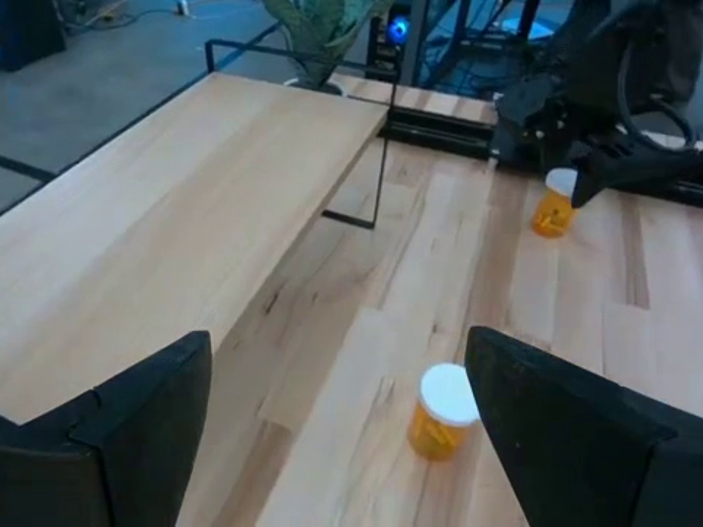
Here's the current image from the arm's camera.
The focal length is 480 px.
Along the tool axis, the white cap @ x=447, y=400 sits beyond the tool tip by 0.171 meters.
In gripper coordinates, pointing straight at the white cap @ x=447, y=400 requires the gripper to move down.
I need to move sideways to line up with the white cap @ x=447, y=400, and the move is 0.091 meters right.
